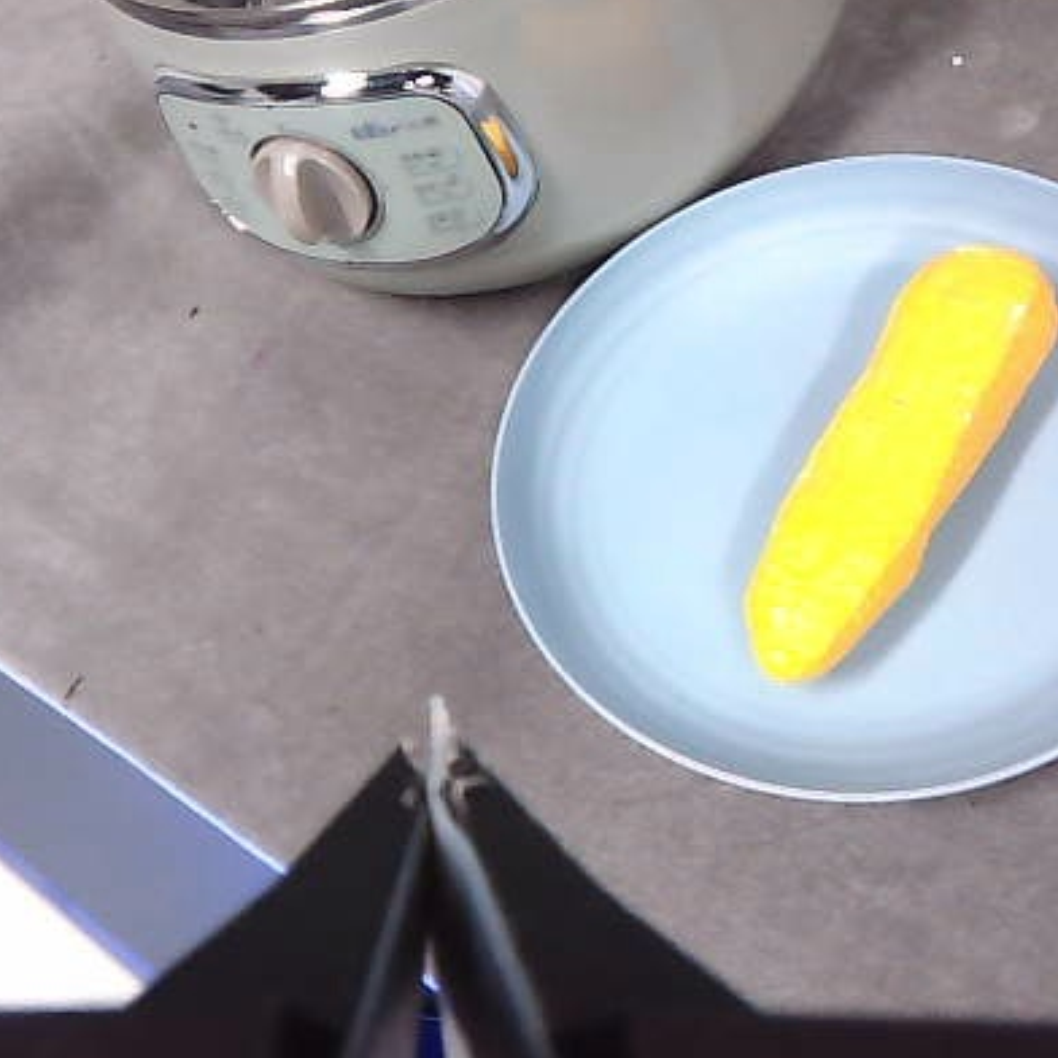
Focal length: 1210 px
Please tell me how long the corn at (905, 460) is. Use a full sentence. Tip to tip, the corn at (905, 460) measures about 13.2 cm.
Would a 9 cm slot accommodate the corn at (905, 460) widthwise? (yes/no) yes
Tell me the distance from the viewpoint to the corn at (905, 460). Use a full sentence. In this image, the depth of the corn at (905, 460) is roughly 31.3 cm.
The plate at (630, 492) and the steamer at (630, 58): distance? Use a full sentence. distance from the plate at (630, 492) to the steamer at (630, 58) is roughly 12.5 cm
